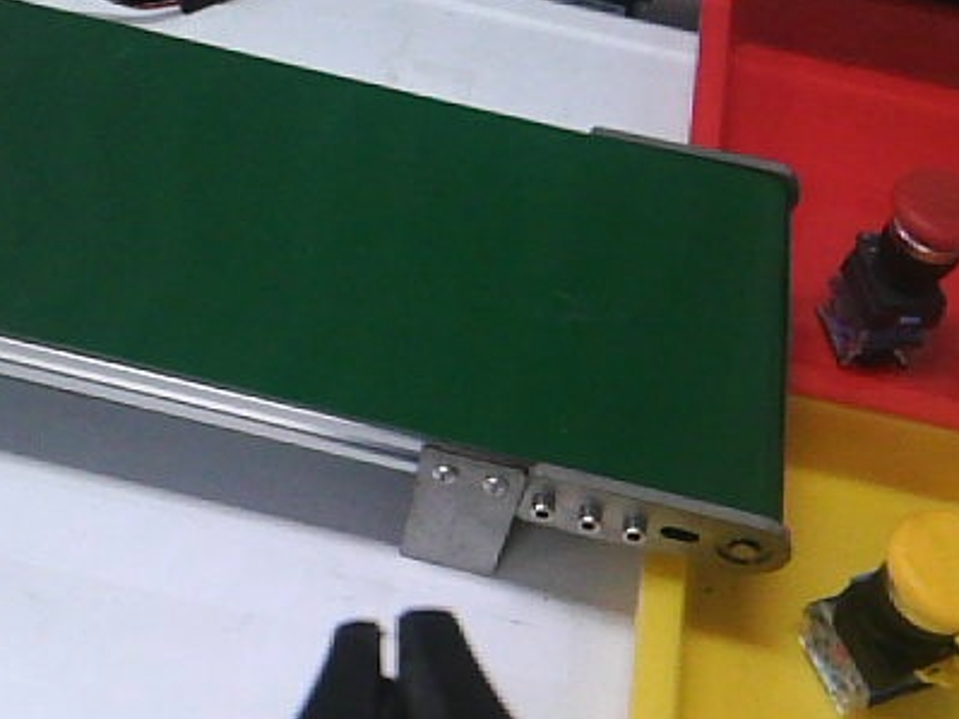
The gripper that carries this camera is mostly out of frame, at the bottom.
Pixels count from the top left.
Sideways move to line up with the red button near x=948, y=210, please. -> Right 19.3 cm.
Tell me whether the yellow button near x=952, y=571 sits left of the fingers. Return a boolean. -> False
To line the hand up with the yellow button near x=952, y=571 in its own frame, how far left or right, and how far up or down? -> Right 15.6 cm; down 9.6 cm.
